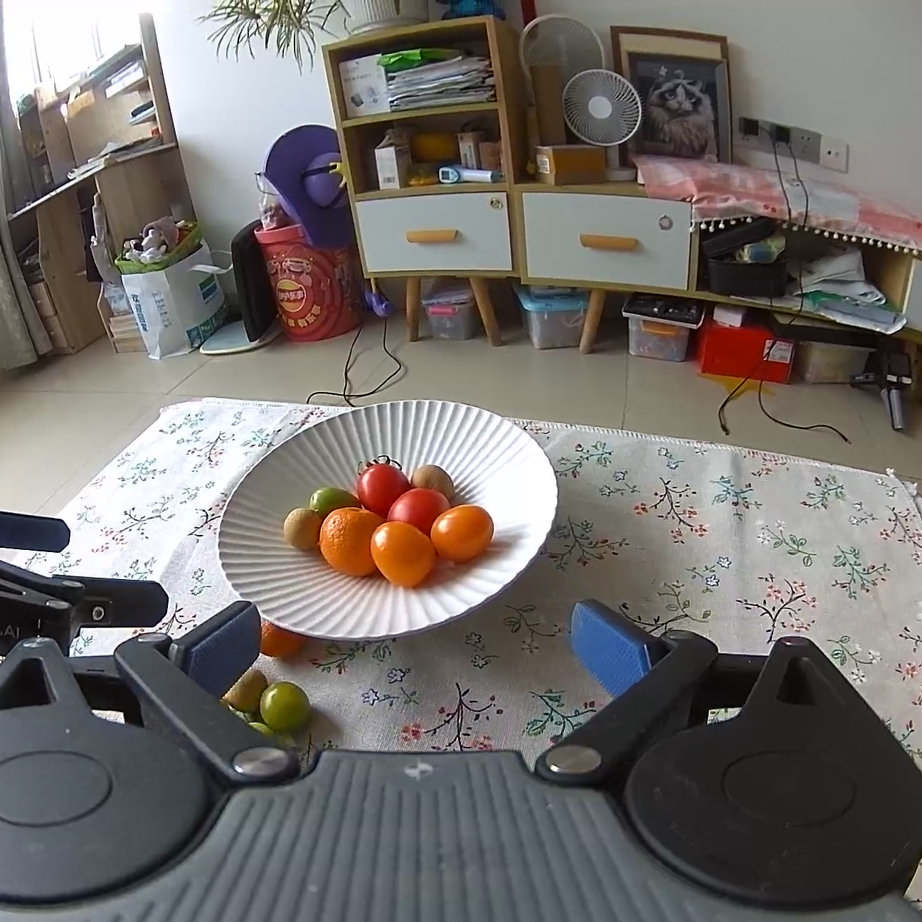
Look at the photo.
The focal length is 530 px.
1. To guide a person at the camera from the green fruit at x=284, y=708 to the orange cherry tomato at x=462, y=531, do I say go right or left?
right
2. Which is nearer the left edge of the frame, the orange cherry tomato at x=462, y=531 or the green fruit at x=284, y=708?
the green fruit
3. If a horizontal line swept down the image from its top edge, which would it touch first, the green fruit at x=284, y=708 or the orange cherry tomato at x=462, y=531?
the orange cherry tomato
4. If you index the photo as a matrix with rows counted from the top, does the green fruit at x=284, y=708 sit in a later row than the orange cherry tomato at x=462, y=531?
yes
